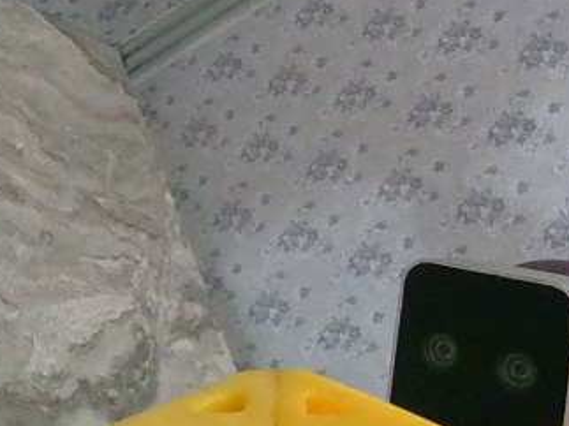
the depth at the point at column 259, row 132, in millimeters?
Roughly 790 mm
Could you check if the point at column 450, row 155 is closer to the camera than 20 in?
Nope
